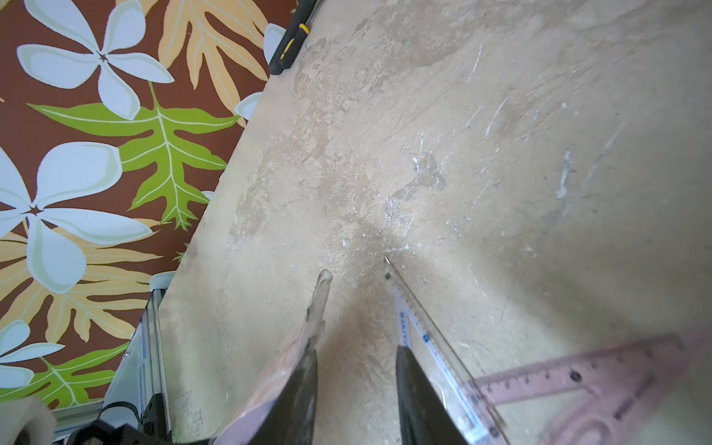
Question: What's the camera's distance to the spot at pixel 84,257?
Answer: ~42.7 cm

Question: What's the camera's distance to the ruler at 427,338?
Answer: ~16.6 cm

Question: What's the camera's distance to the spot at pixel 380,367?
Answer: ~18.3 cm

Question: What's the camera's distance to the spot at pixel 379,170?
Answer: ~22.3 cm

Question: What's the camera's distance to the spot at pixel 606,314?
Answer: ~11.9 cm

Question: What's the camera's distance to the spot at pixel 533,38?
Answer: ~16.8 cm

